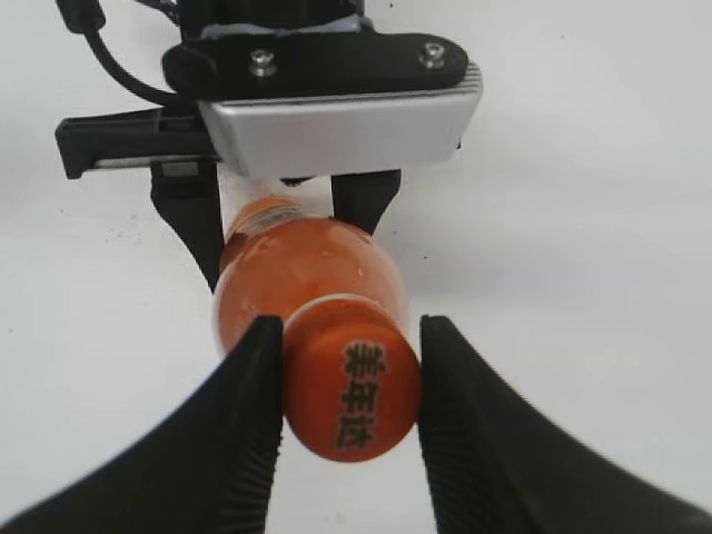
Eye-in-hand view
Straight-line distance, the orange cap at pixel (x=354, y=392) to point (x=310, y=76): 7.5 cm.
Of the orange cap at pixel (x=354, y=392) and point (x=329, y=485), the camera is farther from point (x=329, y=485).
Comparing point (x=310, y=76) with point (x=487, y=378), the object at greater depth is point (x=310, y=76).
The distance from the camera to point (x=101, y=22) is 21.5 cm.
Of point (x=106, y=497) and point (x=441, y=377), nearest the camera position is point (x=106, y=497).
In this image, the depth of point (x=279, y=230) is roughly 16.0 cm.
